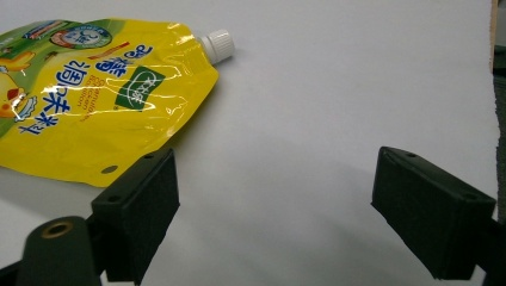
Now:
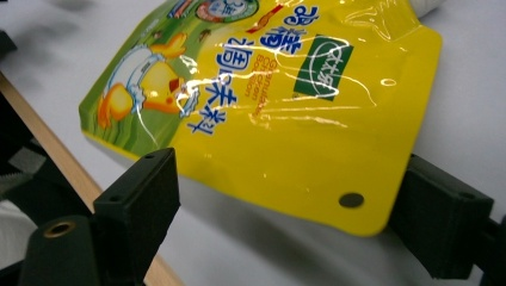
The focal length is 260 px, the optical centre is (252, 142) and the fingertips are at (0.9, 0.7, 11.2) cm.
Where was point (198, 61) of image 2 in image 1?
[39, 75]
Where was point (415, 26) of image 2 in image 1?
[209, 68]
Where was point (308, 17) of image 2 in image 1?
[144, 53]
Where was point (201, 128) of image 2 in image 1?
[30, 129]
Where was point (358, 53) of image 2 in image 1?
[167, 81]
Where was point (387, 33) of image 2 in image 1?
[190, 70]
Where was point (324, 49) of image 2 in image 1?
[143, 76]
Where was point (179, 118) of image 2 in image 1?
[13, 122]
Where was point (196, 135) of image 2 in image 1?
[23, 135]
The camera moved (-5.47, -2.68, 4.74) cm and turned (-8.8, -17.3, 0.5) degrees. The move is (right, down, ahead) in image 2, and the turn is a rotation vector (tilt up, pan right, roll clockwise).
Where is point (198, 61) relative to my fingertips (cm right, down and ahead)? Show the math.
Same point in image 1: (39, 75)
Lens distortion: small
With the camera's turn undone = (39, 75) rotated by (8.8, 17.3, -0.5) degrees = (140, 47)
Shift in x = 140 - 198 = -58 px
Pixels from centre = 140 - 252 = -112 px
Depth = (focal length * move right - pixels from centre * move ahead) / shift = (260 * (-5.47) - (-112) * 4.74) / (-58) = (-1422.2 - (-530.88)) / (-58) = -891.32 / (-58) = 15.4 cm
Right of the camera = (x - centre x) * depth / focal length = (198 - 252) * 15.4 / 260 = -3.2 cm
Down from the camera = (y - centre y) * depth / focal length = (61 - 142) * 15.4 / 260 = -4.8 cm
Offset = (right, down, depth) - fingertips = (-3.2, -4.8, 15.4) - (0.9, 0.7, 11.2) = (-4.1, -5.5, 4.2) cm
Is that point where the fingertips would close? no
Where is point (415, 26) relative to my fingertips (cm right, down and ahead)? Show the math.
Same point in image 1: (209, 68)
Lens distortion: small
With the camera's turn undone = (209, 68) rotated by (8.8, 17.3, -0.5) degrees = (287, 23)
Shift in x = 287 - 415 = -128 px
Pixels from centre = 287 - 252 = 35 px
Depth = (focal length * move right - pixels from centre * move ahead) / shift = (260 * (-5.47) - 35 * 4.74) / (-128) = (-1422.2 - 165.9) / (-128) = -1588.1 / (-128) = 12.4 cm
Right of the camera = (x - centre x) * depth / focal length = (415 - 252) * 12.4 / 260 = 7.8 cm
Down from the camera = (y - centre y) * depth / focal length = (26 - 142) * 12.4 / 260 = -5.5 cm
Offset = (right, down, depth) - fingertips = (7.8, -5.5, 12.4) - (0.9, 0.7, 11.2) = (6.9, -6.2, 1.2) cm
Is that point where the fingertips would close? no
